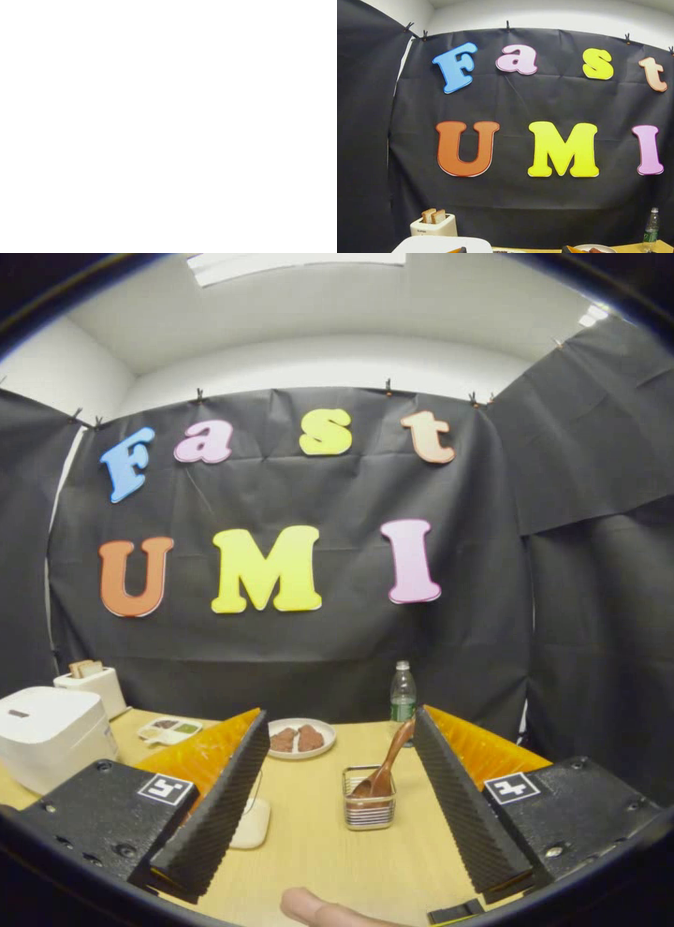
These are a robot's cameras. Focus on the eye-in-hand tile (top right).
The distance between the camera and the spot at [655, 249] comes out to 19.0 inches.
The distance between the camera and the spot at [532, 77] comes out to 37.8 inches.
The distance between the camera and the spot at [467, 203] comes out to 31.8 inches.
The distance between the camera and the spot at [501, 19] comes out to 43.8 inches.
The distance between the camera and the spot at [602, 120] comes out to 34.3 inches.
